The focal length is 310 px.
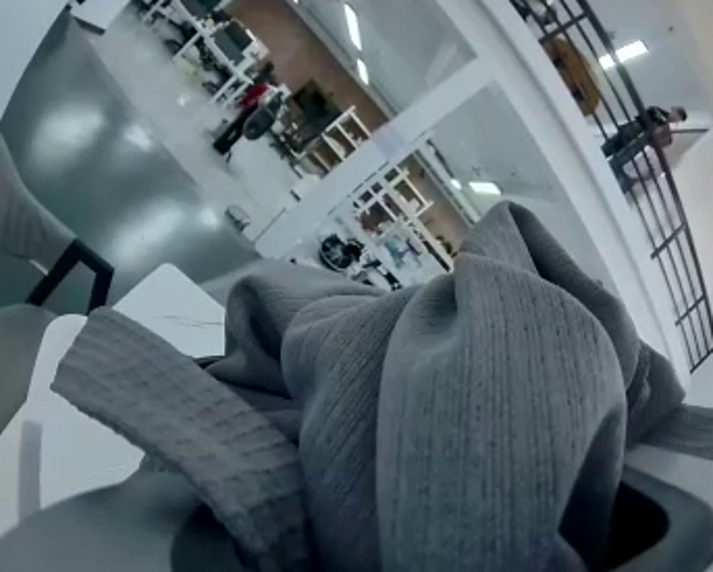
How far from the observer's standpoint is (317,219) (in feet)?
8.934

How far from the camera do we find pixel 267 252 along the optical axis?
9.401ft

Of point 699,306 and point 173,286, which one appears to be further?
point 699,306

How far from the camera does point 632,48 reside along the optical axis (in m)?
2.932

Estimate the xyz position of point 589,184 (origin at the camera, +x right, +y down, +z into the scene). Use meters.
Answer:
(2.161, -1.002, 2.351)

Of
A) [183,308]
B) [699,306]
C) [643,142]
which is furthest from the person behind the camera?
[699,306]

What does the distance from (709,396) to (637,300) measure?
278.1 centimetres

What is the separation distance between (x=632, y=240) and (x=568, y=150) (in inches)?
49.09

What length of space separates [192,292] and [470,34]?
2.815m

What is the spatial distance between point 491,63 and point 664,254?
10.419ft

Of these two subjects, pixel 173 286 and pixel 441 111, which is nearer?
pixel 173 286

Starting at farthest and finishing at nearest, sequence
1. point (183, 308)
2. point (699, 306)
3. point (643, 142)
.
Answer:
1. point (699, 306)
2. point (643, 142)
3. point (183, 308)

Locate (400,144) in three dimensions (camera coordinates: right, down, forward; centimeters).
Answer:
(31.6, -117.1, 246.0)

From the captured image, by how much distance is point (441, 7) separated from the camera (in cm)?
203.6

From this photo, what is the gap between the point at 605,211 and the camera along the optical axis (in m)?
2.404

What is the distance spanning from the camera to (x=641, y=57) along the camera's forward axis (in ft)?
9.573

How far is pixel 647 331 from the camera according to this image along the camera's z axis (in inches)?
111.13

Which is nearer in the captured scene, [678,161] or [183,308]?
[183,308]

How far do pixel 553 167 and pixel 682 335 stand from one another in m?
3.597

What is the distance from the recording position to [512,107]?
224.9cm

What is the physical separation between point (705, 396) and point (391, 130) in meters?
6.057

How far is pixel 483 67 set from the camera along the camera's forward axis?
2.164 meters

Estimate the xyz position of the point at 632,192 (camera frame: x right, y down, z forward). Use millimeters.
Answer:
(2982, -1070, 2498)
